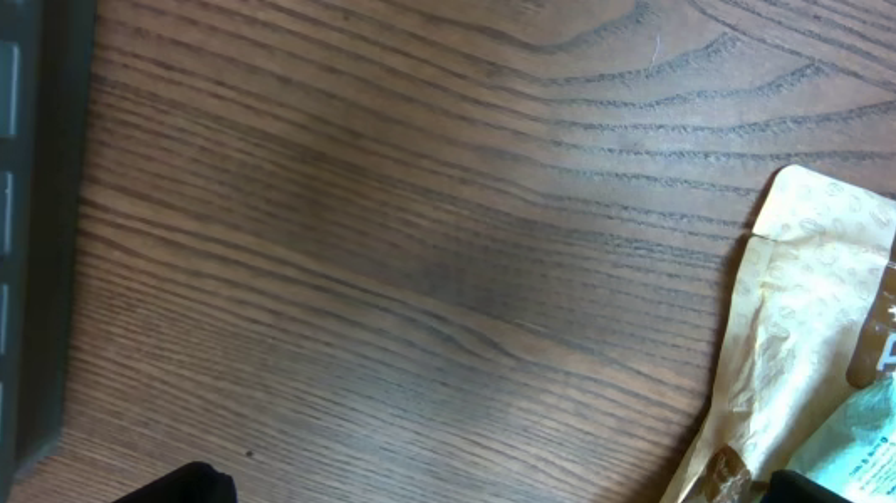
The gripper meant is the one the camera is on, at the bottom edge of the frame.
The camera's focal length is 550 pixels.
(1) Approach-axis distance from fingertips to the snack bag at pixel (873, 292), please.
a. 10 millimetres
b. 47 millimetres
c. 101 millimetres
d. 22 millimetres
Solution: c.
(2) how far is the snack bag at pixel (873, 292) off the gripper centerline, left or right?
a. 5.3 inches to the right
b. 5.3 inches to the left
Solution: a.
